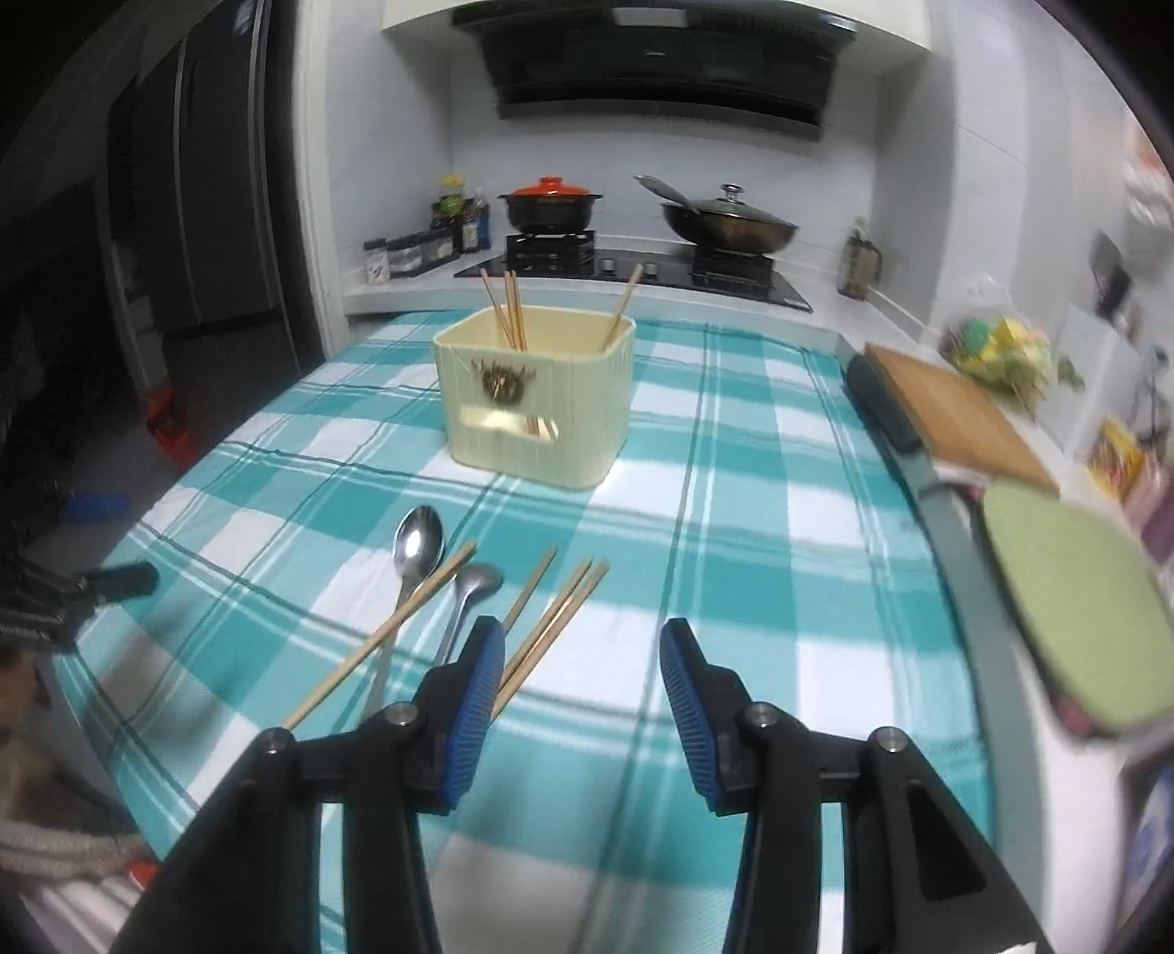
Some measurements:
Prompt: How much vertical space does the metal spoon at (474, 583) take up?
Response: around 1.7 cm

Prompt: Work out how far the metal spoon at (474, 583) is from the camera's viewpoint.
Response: around 29.5 cm

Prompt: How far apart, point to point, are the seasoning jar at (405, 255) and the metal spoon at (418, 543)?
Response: around 88.1 cm

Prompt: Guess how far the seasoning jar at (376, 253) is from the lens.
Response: around 82.1 cm

